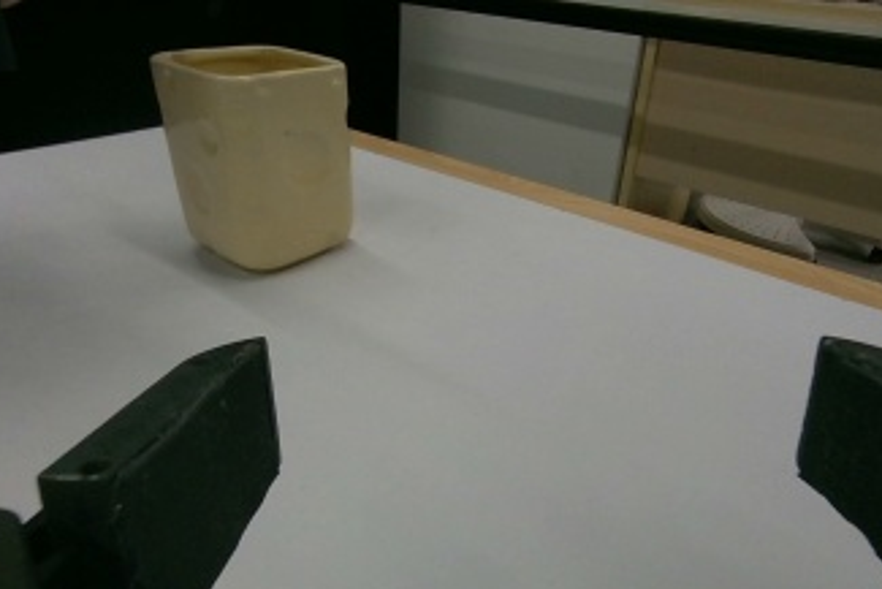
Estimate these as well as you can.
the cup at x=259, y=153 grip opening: 9.7 centimeters.
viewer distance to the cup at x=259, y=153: 30.2 centimeters.
